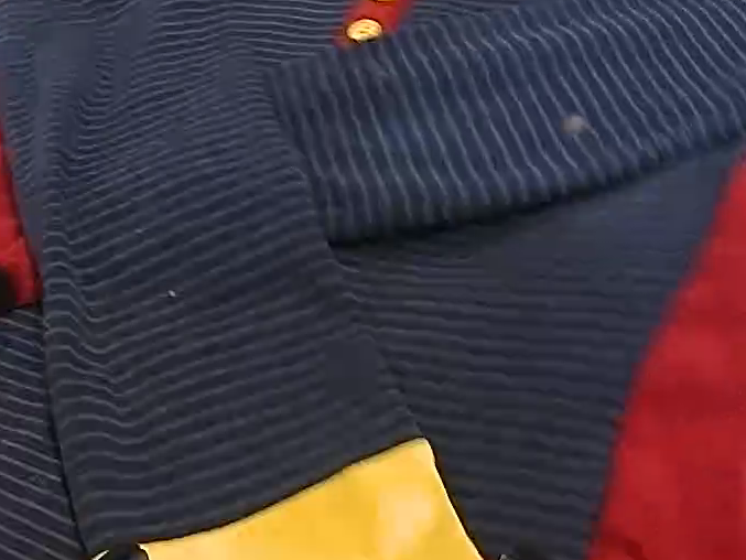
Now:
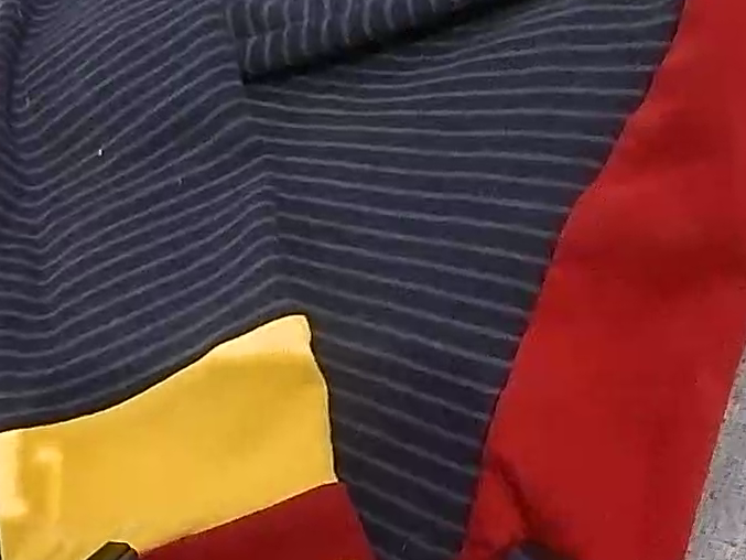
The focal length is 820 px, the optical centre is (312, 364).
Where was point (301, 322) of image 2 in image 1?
[425, 446]
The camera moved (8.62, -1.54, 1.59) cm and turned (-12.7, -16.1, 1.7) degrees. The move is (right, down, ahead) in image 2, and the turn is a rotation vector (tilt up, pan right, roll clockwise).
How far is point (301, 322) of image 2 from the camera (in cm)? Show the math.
In image 1: (425, 446)
Lens distortion: small
With the camera's turn undone = (425, 446) rotated by (12.7, 16.1, -1.7) degrees = (678, 254)
Parallax in x = 678 - 301 = 377 px
Pixels from centre = 678 - 312 = 366 px
Depth = (focal length × move right - pixels from centre × move ahead) / parallax = (820 × 8.62 - 366 × 1.59) / 377 = (7068.4 - 581.94) / 377 = 6486.46 / 377 = 17.2 cm
